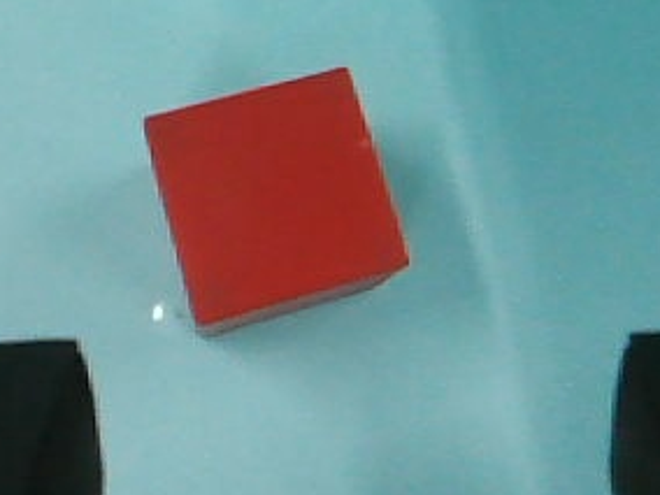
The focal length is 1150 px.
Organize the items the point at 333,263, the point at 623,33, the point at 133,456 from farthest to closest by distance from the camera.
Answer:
the point at 623,33 → the point at 133,456 → the point at 333,263

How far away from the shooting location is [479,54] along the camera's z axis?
0.778 ft

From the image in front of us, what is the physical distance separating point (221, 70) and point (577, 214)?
7.8 centimetres

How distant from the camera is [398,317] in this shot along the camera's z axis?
0.227m

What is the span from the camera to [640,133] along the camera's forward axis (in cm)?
23.9

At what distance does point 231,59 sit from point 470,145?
2.04 inches

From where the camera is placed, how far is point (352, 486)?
222mm

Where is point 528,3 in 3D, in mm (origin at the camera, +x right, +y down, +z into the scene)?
(42, -52, 240)

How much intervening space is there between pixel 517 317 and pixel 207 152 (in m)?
0.076

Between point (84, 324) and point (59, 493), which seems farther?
point (84, 324)

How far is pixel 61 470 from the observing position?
103mm

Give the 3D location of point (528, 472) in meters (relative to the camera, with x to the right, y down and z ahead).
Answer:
(0.038, 0.042, 0.226)

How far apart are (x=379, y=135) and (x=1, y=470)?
14.8 cm

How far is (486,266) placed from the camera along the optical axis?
0.231 meters

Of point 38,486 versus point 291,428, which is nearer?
point 38,486

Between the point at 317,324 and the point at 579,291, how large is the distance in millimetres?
53

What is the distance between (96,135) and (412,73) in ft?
0.214

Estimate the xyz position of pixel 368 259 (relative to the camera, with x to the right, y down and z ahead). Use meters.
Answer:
(0.006, 0.002, 0.189)

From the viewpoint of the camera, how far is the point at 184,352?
221 mm

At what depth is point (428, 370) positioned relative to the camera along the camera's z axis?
0.743ft

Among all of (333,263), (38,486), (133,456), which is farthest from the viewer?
(133,456)

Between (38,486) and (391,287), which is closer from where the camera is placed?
(38,486)

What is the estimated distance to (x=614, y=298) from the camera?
0.766ft
